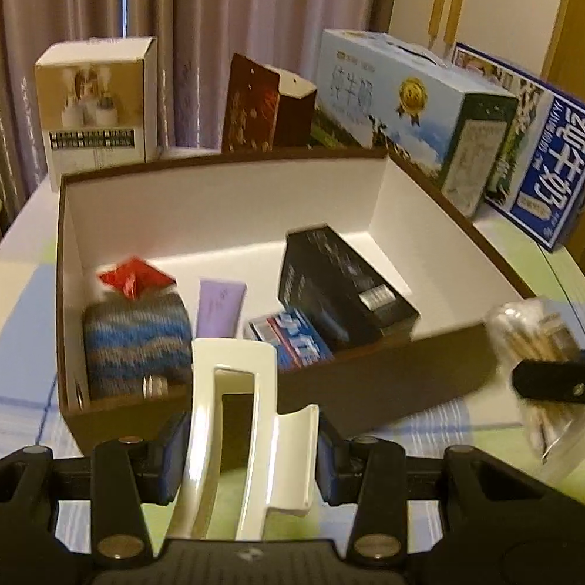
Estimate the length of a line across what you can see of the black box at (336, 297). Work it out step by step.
Actual size ≈ 7.1 cm
Opposite edges: (312, 323), (369, 264)
Size in pixels = √((369 − 312)² + (323 − 264)²) = 82 px
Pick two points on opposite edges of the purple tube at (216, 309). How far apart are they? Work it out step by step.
Actual size ≈ 3.9 cm
Opposite edges: (198, 307), (241, 312)
Size in pixels = √((241 − 198)² + (312 − 307)²) = 43 px
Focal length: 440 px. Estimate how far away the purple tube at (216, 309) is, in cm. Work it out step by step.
Depth = focal length × actual size / size in pixels = 440 × 3.9 / 43 = 39.9 cm
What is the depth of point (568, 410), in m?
0.162
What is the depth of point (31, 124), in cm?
127.9
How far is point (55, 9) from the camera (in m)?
1.060
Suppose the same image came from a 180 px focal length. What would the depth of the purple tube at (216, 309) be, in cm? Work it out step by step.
Depth = focal length × actual size / size in pixels = 180 × 3.9 / 43 = 16.3 cm
